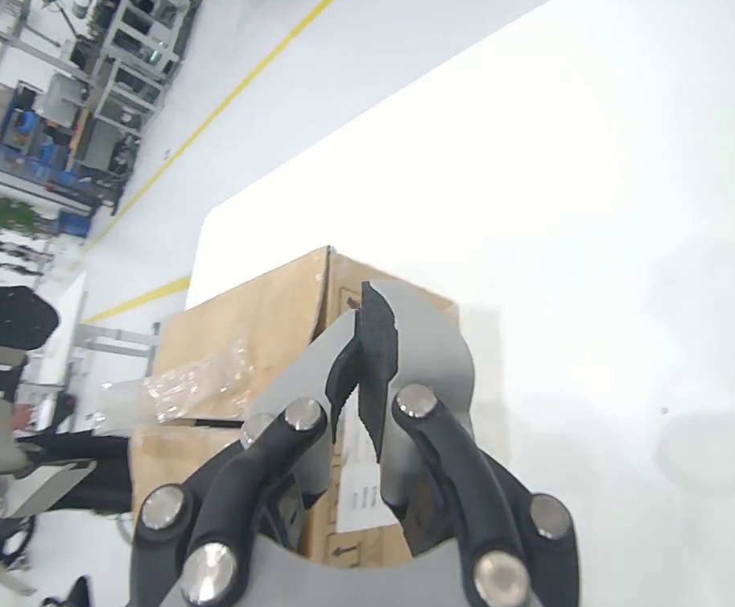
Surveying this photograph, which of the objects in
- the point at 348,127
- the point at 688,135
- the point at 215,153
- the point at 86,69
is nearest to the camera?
the point at 688,135

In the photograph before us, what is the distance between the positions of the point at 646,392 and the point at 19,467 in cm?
38.7

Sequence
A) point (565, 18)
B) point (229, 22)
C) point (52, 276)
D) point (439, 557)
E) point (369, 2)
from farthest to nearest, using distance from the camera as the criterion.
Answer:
point (52, 276) > point (229, 22) > point (369, 2) > point (565, 18) > point (439, 557)

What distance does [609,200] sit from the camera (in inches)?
11.54

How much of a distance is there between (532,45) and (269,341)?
14.85 inches

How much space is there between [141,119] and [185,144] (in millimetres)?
1629

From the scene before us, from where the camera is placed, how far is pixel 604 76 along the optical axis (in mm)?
315

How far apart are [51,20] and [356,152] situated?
5.554m

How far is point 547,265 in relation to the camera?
0.317 metres

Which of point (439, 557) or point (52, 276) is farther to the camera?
point (52, 276)

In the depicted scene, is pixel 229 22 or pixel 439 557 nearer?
pixel 439 557

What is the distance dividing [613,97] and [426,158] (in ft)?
0.634

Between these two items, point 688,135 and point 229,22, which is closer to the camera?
point 688,135

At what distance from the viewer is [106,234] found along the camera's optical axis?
4.831 meters

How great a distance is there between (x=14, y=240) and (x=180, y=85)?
121.65 inches

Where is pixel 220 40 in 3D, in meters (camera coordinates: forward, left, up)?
(3.488, 1.355, 2.381)

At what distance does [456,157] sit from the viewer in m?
0.415

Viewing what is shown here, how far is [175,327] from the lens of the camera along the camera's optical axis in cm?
43.8

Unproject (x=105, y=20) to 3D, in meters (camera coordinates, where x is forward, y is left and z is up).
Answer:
(3.682, 2.592, 2.791)

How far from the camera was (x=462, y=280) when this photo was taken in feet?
1.228

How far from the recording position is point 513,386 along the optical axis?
315mm

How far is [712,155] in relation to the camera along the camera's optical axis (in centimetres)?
25.0

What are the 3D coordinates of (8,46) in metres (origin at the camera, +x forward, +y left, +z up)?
(4.007, 3.984, 2.856)
